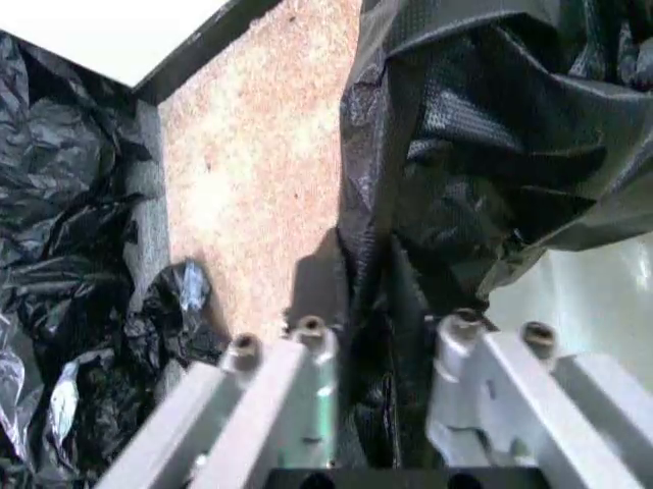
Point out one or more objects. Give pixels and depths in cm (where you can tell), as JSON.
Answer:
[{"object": "bag", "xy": [459, 153]}, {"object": "pale bin", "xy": [597, 295], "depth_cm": 31.5}]

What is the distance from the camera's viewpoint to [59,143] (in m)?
0.561

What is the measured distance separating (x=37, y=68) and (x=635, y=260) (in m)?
0.829

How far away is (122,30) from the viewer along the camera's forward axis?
1.682ft

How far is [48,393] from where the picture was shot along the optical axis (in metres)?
0.550

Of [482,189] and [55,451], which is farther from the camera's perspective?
[55,451]

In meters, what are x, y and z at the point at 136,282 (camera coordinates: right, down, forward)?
(-0.400, 0.060, 0.704)

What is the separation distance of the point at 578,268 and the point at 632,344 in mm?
65

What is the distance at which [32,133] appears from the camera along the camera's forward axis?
0.543m

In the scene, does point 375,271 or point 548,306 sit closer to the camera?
point 375,271

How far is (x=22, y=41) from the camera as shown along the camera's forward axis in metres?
0.522

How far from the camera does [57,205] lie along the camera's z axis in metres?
0.576

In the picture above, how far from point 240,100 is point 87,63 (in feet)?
0.874

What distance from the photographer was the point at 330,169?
0.475 meters

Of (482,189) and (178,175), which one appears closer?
(482,189)

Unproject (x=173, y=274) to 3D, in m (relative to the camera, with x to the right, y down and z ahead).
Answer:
(-0.262, 0.038, 0.580)

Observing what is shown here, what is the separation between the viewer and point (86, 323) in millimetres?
610

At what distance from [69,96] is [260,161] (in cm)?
35.1
